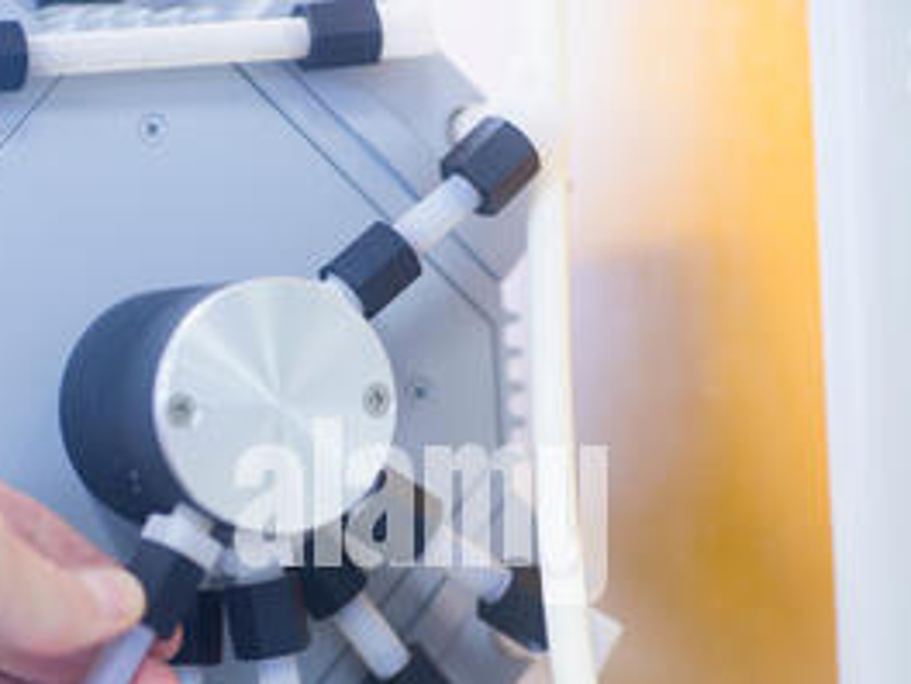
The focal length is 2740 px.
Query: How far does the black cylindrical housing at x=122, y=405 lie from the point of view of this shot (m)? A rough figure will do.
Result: Estimated at 0.66m.
